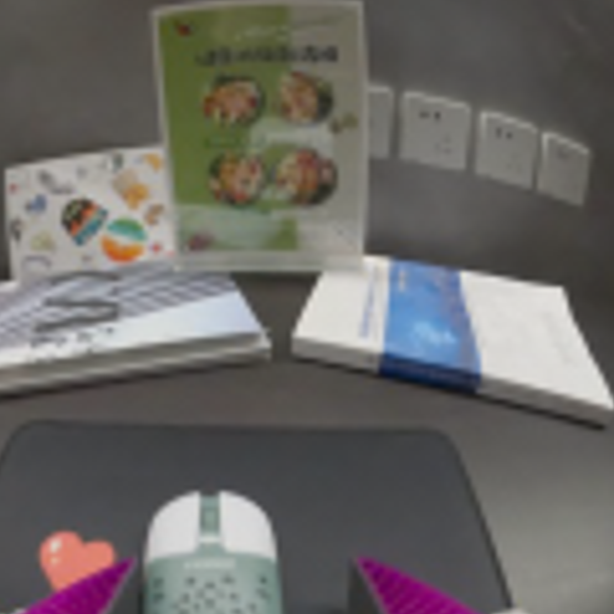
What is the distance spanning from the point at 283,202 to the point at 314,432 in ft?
0.889

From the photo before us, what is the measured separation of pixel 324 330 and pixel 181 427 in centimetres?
14.8

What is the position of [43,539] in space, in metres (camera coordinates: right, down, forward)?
(-0.135, 0.117, 0.179)

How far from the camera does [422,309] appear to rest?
42.0cm

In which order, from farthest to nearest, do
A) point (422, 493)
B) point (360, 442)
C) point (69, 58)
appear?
point (69, 58)
point (360, 442)
point (422, 493)

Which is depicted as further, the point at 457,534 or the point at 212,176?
the point at 212,176

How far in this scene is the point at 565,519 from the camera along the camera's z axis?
0.234 meters

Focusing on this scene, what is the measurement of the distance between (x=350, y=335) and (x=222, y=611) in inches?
10.28

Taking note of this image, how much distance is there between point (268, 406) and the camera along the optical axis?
308 millimetres

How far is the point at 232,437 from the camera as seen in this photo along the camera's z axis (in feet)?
0.891

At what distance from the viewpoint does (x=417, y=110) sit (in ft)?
1.636

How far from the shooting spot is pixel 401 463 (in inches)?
10.41

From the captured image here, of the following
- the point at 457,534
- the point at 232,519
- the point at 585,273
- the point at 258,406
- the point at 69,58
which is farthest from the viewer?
the point at 585,273

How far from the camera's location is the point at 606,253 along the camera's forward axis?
58.4 centimetres

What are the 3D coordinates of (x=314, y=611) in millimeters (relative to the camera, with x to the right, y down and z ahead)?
(8, 135, 168)

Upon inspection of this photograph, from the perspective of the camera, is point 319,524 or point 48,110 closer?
point 319,524

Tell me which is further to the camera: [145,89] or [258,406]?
[145,89]

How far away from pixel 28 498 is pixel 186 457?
0.100 m

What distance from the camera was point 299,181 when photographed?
46.2 centimetres

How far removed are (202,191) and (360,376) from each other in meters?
0.259

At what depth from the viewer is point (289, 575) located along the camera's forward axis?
185 millimetres

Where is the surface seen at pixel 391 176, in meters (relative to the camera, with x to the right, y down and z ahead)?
(0.107, -0.164, 0.536)

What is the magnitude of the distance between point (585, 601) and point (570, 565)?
0.028m
